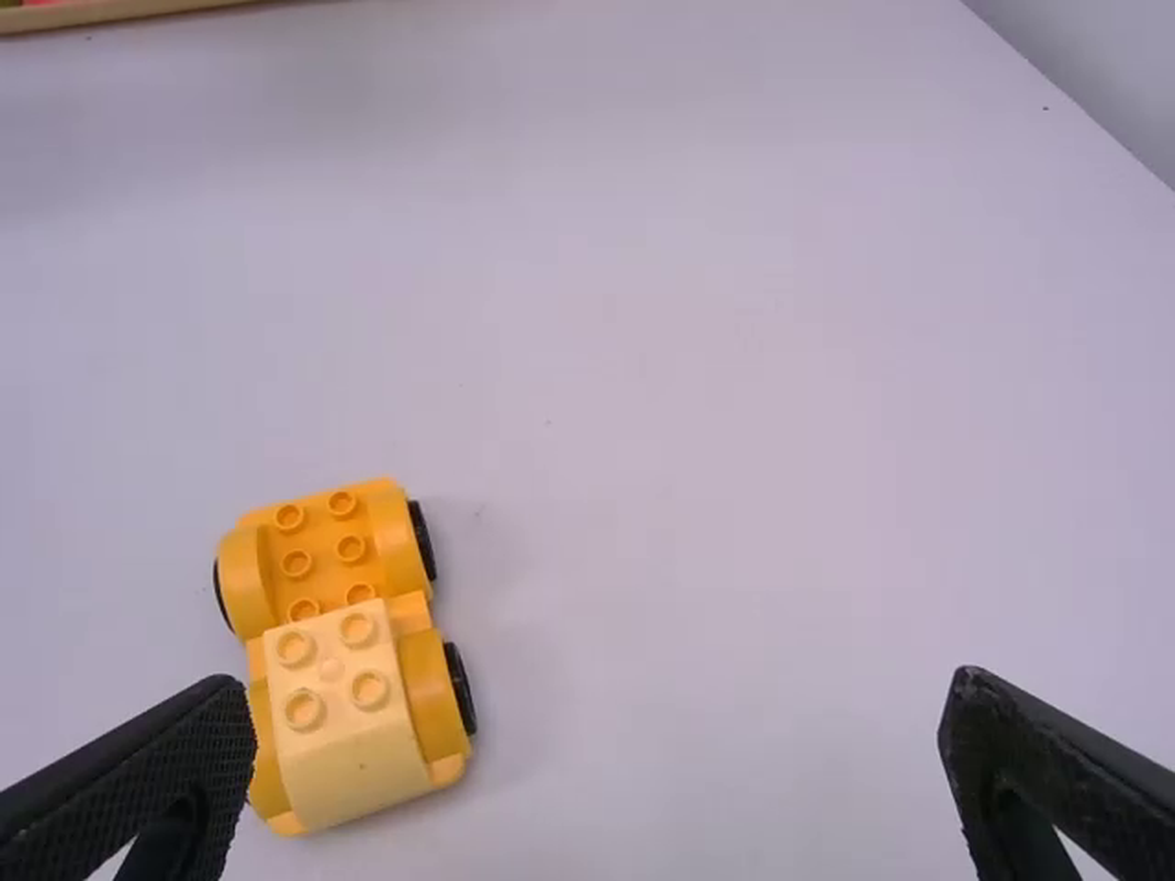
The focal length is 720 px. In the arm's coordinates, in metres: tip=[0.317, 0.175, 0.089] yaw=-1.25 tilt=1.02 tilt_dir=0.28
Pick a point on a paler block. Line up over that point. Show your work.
Paler block: at (344, 713)
Where the gripper would land: (567, 816)
Gap right in the picture: about -0.056 m
Gap up in the picture: about 0.019 m
Picture right, in the arm's axes = (cos(yaw), sin(yaw)) = (cos(-1.25), sin(-1.25)) = (0.315, -0.949)
Picture up, in the arm's axes = (-sin(yaw), cos(yaw)) = (0.949, 0.315)
Move = gap right * picture right + gap up * picture up = -0.056 * (0.315, -0.949) + 0.019 * (0.949, 0.315) = (0.000, 0.059) m
New position = tip + move = (0.317, 0.175) + (0.000, 0.059) = (0.317, 0.234) m
Distance to move = sqrt(0.000^2 + 0.059^2) = 0.059 m
Lined up already (within 0.02 m)? 0.059 >= 0.02, so no
